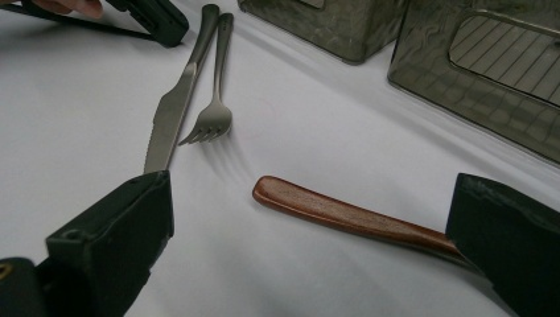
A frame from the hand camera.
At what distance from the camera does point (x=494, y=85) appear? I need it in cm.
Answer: Looks like 16 cm.
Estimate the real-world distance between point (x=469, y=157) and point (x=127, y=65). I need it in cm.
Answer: I'd say 26 cm.
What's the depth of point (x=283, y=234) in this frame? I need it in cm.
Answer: Approximately 14 cm.
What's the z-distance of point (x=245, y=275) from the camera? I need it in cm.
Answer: About 13 cm.
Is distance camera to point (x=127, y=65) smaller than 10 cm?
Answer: no
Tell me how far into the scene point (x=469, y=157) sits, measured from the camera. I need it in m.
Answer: Its depth is about 0.16 m.
